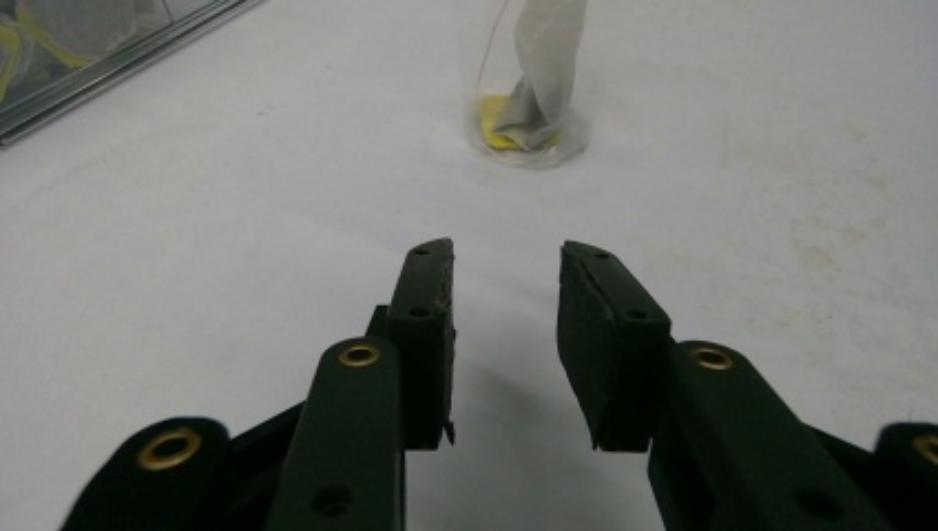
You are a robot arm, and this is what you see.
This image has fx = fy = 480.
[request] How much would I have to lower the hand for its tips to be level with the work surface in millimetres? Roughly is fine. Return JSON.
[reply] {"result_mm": 23}
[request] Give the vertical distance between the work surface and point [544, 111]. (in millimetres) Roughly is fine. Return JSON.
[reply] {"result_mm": 17}
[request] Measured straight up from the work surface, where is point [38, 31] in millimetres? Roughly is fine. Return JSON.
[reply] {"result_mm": 28}
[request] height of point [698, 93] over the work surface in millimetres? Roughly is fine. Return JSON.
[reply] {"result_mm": 0}
